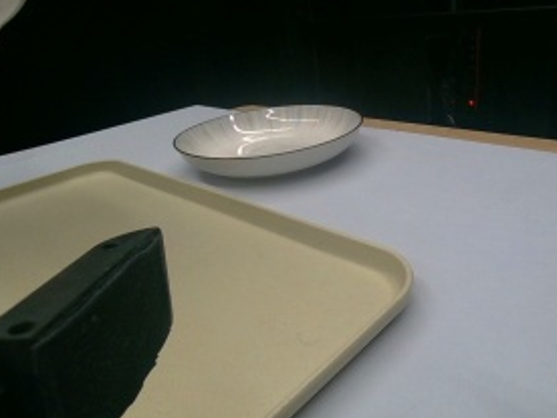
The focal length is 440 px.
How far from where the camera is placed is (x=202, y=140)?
456mm

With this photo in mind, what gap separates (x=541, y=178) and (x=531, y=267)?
0.128m

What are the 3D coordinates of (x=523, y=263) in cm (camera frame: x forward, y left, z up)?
(22.1, -13.2, -2.9)

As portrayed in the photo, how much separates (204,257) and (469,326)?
15.8 centimetres

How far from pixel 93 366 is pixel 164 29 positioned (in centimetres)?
99.6

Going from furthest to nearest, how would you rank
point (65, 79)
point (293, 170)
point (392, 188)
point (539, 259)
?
point (65, 79) > point (293, 170) > point (392, 188) > point (539, 259)

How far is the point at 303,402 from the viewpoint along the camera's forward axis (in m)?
0.156

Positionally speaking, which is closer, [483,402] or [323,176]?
[483,402]

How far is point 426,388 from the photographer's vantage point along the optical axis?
161 mm

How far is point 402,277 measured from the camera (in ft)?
0.686

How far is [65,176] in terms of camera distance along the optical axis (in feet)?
1.466

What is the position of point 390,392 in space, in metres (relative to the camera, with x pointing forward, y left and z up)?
(0.163, -0.043, -0.070)

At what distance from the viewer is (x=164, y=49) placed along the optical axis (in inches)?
37.99

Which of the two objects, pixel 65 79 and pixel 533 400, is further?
pixel 65 79

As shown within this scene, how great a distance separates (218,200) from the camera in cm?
33.2

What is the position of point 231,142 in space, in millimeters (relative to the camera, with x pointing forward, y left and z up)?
(477, 48, 71)

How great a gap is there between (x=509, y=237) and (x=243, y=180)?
224mm

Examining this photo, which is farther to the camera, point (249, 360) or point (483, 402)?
point (249, 360)

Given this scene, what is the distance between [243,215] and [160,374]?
0.140 m

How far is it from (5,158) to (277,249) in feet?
1.475

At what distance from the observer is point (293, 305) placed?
217 mm

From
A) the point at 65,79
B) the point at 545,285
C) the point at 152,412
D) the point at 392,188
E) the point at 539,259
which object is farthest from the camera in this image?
the point at 65,79

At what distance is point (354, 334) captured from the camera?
0.574 ft
